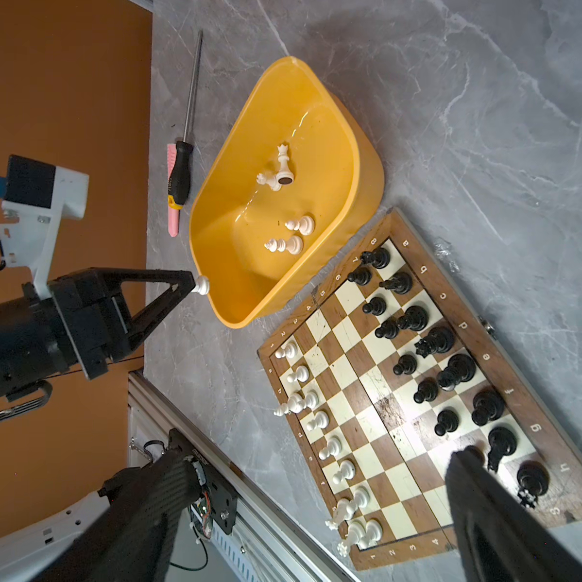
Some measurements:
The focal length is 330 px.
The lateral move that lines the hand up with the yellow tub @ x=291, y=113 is 2 cm to the left.
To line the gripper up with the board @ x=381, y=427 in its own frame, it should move 6 cm to the right and 16 cm down.
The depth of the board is 30 cm.
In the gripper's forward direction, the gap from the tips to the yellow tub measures 33 cm.
